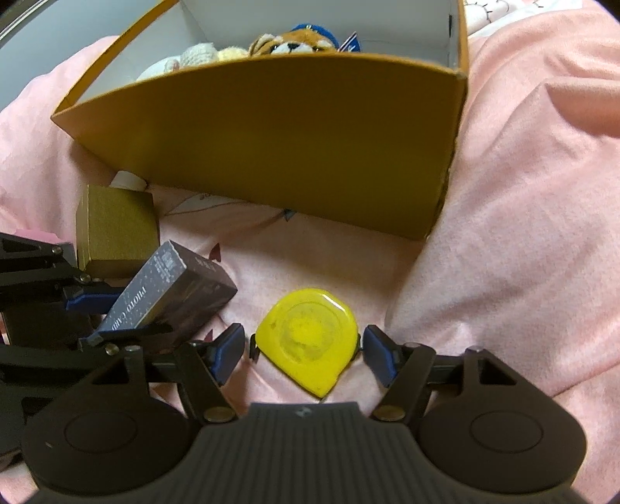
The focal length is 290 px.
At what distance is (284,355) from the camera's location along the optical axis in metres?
0.149

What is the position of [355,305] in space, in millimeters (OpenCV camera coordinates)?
(28, 25, 159)

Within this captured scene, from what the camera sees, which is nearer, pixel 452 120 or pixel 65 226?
pixel 452 120

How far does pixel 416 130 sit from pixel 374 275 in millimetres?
93

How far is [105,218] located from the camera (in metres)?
0.166

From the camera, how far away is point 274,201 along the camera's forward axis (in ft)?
0.605

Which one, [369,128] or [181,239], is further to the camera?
[181,239]

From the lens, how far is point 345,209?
0.157 metres

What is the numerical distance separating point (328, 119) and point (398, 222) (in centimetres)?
7.4

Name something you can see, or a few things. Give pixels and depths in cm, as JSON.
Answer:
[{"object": "yellow tape measure", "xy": [308, 333], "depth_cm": 14.9}]

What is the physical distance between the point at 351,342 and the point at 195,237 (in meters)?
0.132

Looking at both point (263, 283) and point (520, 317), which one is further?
point (263, 283)

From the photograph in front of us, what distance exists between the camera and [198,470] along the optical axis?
0.118 feet

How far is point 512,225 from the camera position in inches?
3.56

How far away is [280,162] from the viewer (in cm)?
13.4

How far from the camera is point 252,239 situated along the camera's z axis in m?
0.192

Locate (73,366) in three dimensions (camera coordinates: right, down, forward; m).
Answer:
(-0.095, 0.043, 0.084)

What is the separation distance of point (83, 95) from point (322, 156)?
9.74 inches
